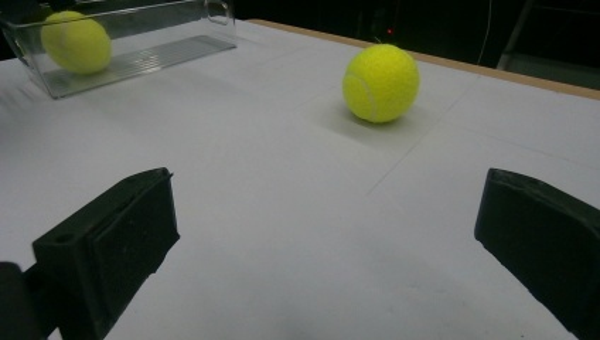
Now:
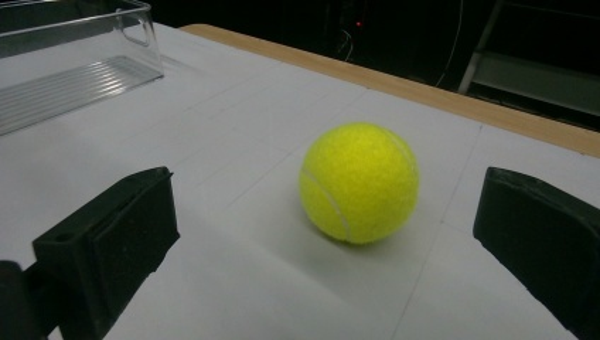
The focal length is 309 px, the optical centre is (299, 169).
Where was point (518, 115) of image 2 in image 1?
[516, 75]
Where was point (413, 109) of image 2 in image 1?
[427, 66]
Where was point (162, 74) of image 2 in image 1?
[235, 45]
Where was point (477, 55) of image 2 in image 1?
[506, 57]
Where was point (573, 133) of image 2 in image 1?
[560, 85]
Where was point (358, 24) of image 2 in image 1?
[389, 32]
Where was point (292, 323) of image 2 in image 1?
[337, 154]
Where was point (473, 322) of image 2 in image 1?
[452, 159]
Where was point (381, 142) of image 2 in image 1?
[394, 49]
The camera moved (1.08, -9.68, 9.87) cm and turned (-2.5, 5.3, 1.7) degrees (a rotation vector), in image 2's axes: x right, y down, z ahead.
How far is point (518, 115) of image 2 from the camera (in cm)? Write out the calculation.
Match in image 1: (516, 75)
Lens distortion: small
With the camera's turn undone = (516, 75) rotated by (2.5, -5.3, -1.7) degrees = (476, 60)
Disparity in y = 60 - 115 = -55 px
Pixels from centre = 60 - 169 = -109 px
Depth = (focal length * move down - pixels from centre * move ahead) / disparity = (309 * (-9.68) - (-109) * 9.87) / (-55) = (-2991.12 - (-1075.83)) / (-55) = -1915.29 / (-55) = 34.8 cm
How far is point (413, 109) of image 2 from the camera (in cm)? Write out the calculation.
Match in image 1: (427, 66)
Lens distortion: small
With the camera's turn undone = (427, 66) rotated by (2.5, -5.3, -1.7) degrees = (393, 51)
Disparity in y = 51 - 109 = -58 px
Pixels from centre = 51 - 169 = -118 px
Depth = (focal length * move down - pixels from centre * move ahead) / disparity = (309 * (-9.68) - (-118) * 9.87) / (-58) = (-2991.12 - (-1164.66)) / (-58) = -1826.46 / (-58) = 31.5 cm
